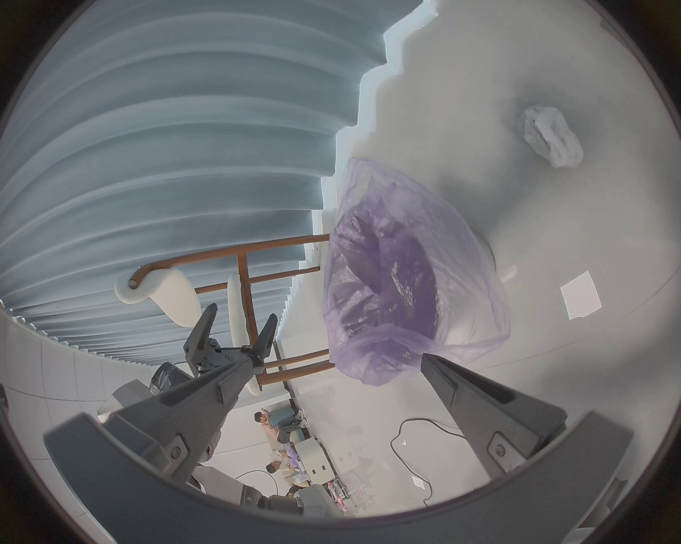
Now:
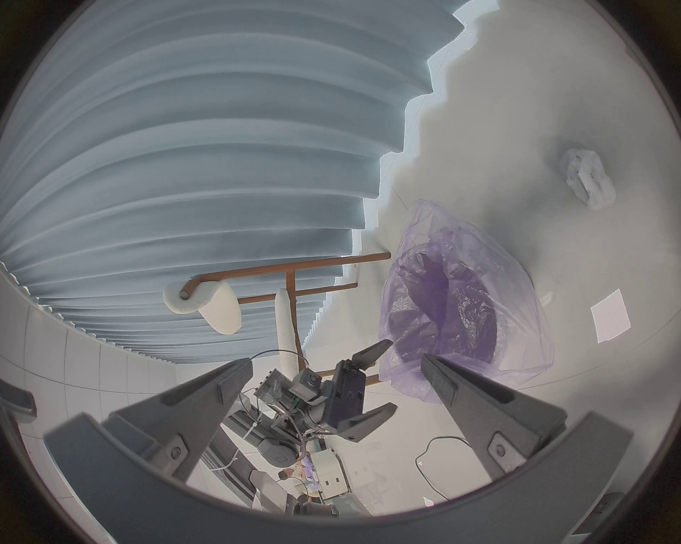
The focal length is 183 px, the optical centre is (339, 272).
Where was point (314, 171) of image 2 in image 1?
[265, 148]
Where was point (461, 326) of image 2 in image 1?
[396, 292]
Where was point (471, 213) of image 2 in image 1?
[426, 182]
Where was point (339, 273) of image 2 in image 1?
[302, 257]
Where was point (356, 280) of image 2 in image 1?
[318, 263]
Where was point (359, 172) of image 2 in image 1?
[313, 149]
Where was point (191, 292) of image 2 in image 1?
[139, 280]
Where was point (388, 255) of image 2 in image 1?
hidden
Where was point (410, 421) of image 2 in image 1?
[380, 404]
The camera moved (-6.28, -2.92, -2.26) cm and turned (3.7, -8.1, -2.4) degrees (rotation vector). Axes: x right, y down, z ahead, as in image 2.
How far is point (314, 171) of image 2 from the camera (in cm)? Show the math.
Same point in image 1: (265, 148)
Lens distortion: too large to triangulate
Depth by eye ≈ 56.2 cm
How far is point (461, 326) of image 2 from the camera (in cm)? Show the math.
Same point in image 1: (396, 292)
Lens distortion: too large to triangulate
Depth by eye ≈ 18.7 cm
